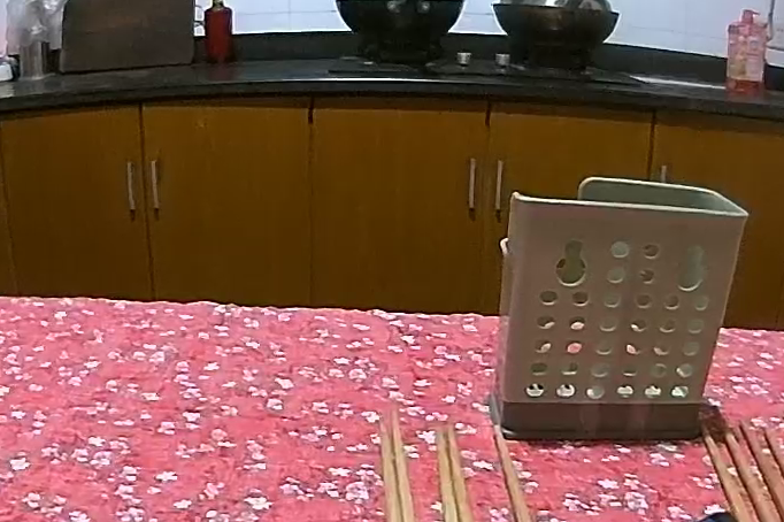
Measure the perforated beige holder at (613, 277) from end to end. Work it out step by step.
True size ≈ 15.6 cm
Endpoints: (615, 438), (627, 181)
Size in pixels = √((627 − 615)² + (438 − 181)²) = 257 px
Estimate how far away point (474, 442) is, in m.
0.41
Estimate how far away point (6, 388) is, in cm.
44.0
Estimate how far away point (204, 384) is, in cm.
46.1
